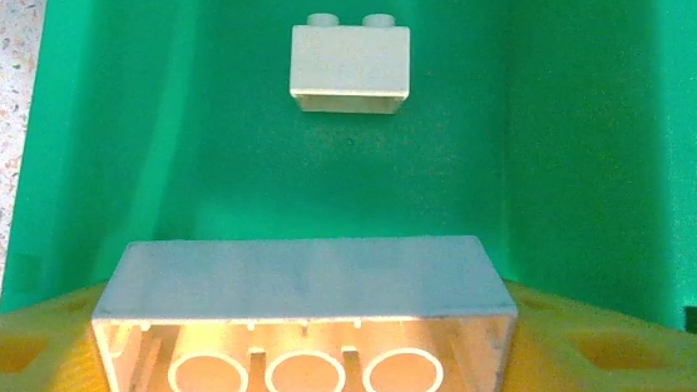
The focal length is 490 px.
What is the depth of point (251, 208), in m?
0.158
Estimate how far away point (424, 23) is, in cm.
16.2
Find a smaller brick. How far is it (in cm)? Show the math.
Position in the image: (349, 67)
Opposite edges: (291, 63), (409, 63)
Size in the image = 409 - 291 = 118 px
True size ≈ 3.2 cm
Distance = focal length · true size / size in the image = 490 · 3.2 / 118 = 13.3 cm
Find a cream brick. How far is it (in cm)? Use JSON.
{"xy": [309, 321], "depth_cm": 7.3}
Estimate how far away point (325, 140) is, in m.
0.160
